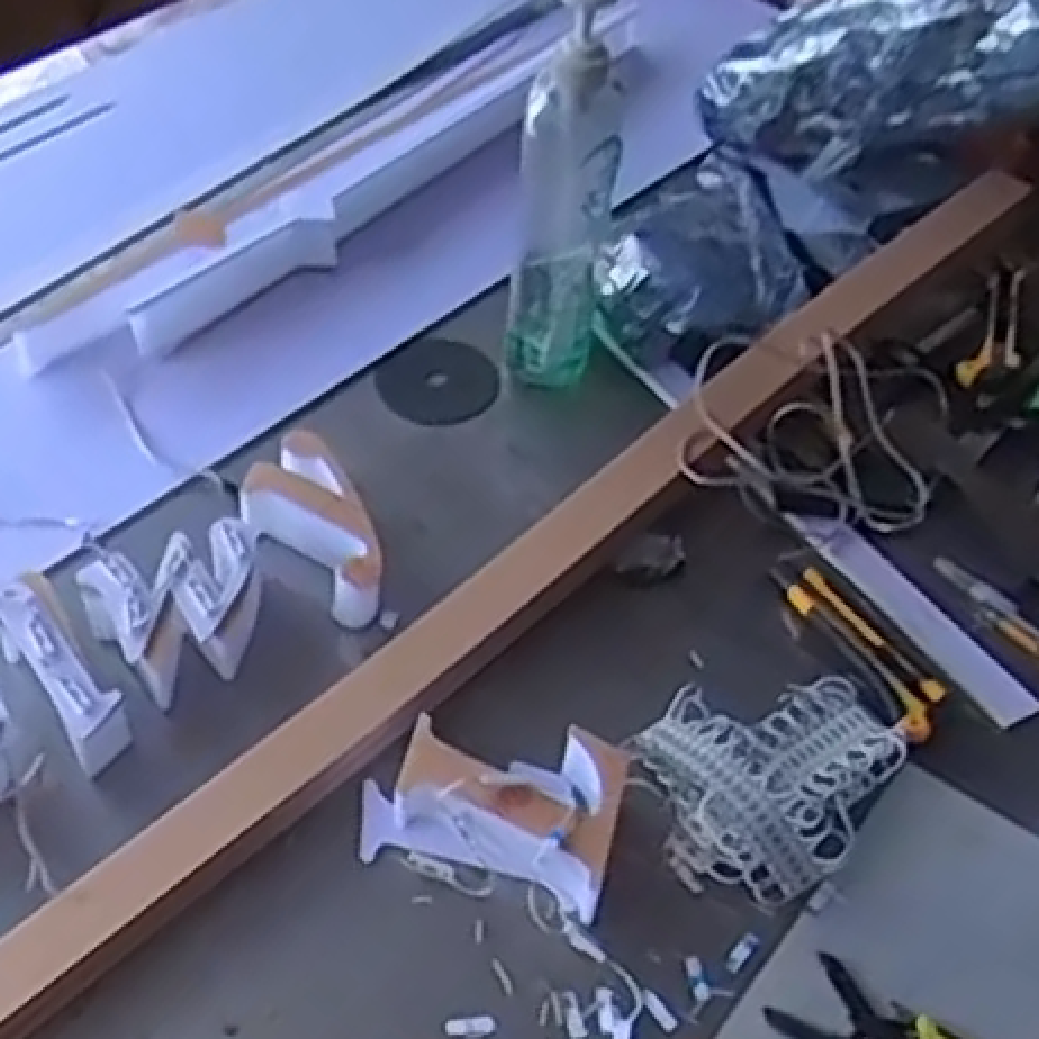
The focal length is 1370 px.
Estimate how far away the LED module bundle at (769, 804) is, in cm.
81.4
